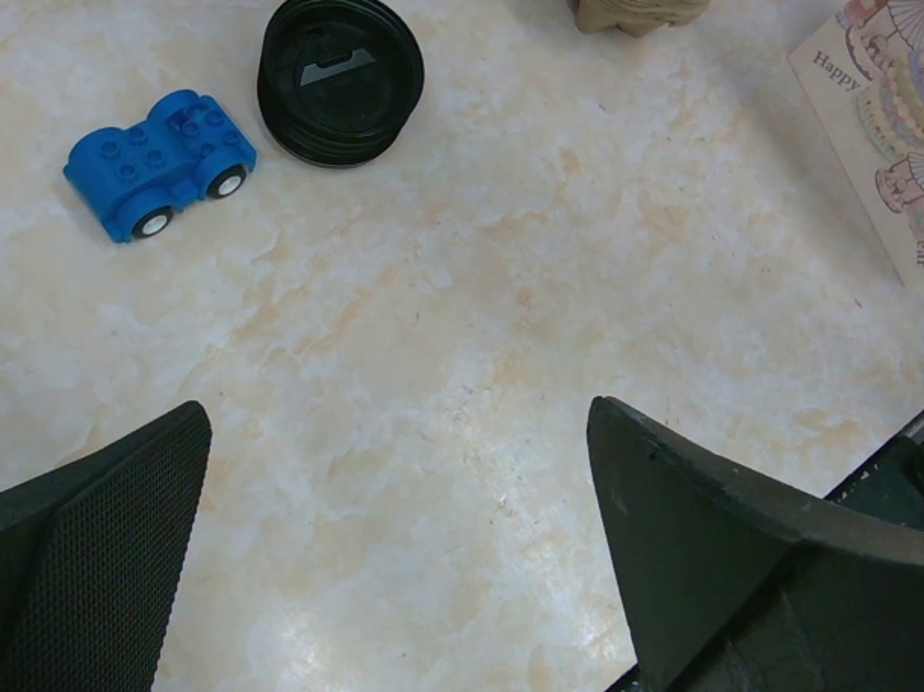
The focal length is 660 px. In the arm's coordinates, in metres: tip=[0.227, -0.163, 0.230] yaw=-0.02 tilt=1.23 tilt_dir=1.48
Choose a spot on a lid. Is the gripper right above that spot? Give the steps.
Lid: pixel (341, 71)
Going straight down, the gripper lands at: (313, 504)
Gap right in the picture ≈ -0.002 m
Gap up in the picture ≈ 0.238 m
Picture right, in the arm's axes = (cos(yaw), sin(yaw)) = (cos(-0.02), sin(-0.02)) = (1.000, -0.020)
Picture up, in the arm's axes = (-sin(yaw), cos(yaw)) = (0.020, 1.000)
Move = gap right · picture right + gap up · picture up = -0.002 · (1.000, -0.020) + 0.238 · (0.020, 1.000) = (0.003, 0.238) m
Target = tip + move = (0.227, -0.163) + (0.003, 0.238) = (0.230, 0.075) m
Distance to move = √(0.003² + 0.238²) = 0.238 m
Lined up (within 0.02 m)? 0.238 ≥ 0.02, so no
